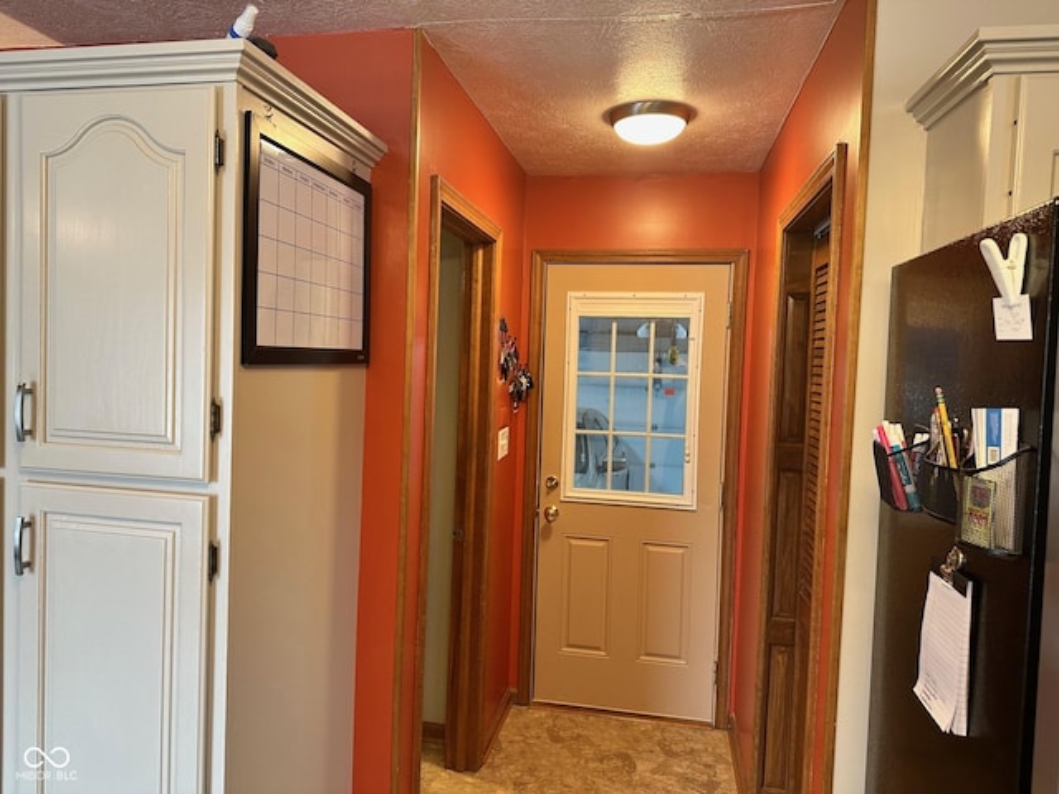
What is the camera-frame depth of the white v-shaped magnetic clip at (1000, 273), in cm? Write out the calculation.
Edge pixels: (1013, 234), (1013, 305)
Real span parallel to the image plane ≈ 9.6 cm
Apparent span = 305 - 234 = 71 px
Focal length ≈ 730 px
Depth = focal length · real span / apparent span = 730 · 9.6 / 71 = 98.7 cm
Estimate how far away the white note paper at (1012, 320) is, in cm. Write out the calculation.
Edge pixels: (1021, 294), (1021, 341)
Real span parallel to the image plane ≈ 6.3 cm
Apparent span = 341 - 294 = 47 px
Depth = focal length · real span / apparent span = 730 · 6.3 / 47 = 97.9 cm
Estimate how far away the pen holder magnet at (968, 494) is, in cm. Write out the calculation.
Edge pixels: (918, 494), (1034, 494)
Real span parallel to the image plane ≈ 15.8 cm
Apparent span = 1034 - 918 = 116 px
Depth = focal length · real span / apparent span = 730 · 15.8 / 116 = 99.4 cm
